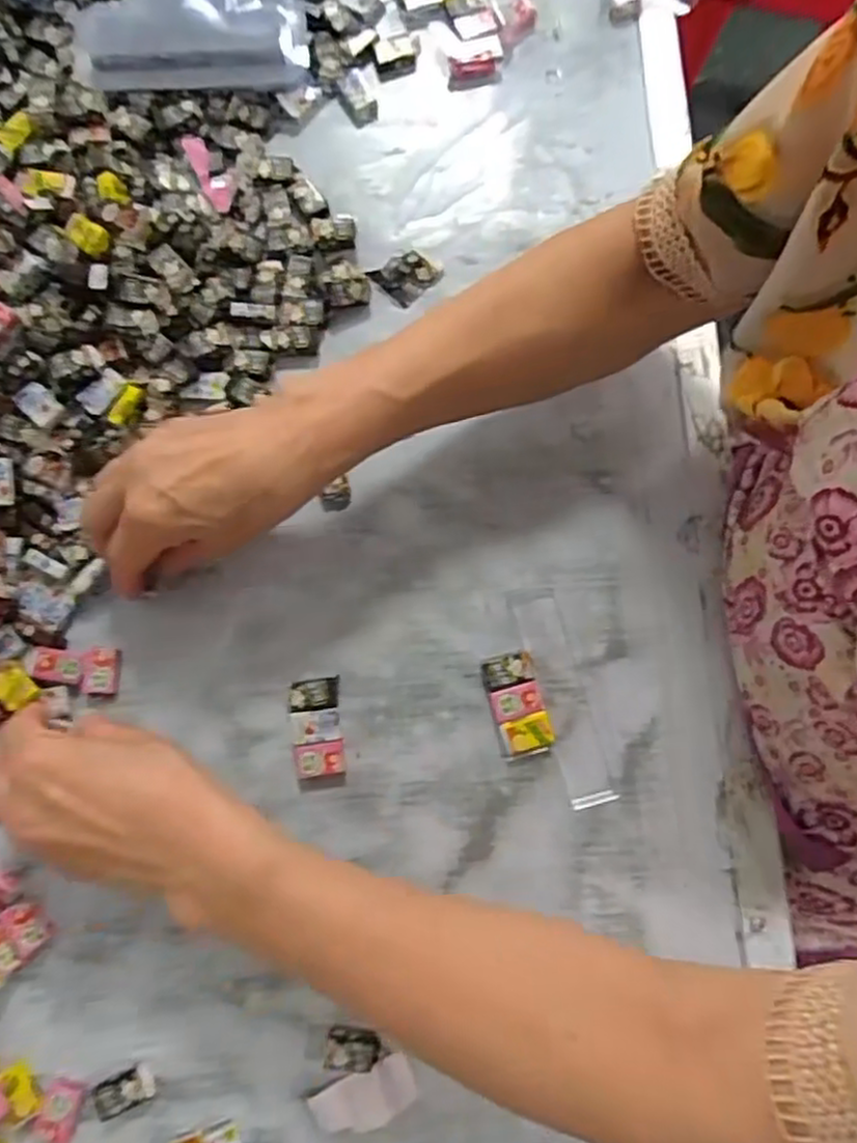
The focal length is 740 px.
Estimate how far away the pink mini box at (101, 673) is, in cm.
40.7
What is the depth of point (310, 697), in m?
0.40
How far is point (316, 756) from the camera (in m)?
0.39
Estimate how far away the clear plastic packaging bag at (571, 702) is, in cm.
40.4
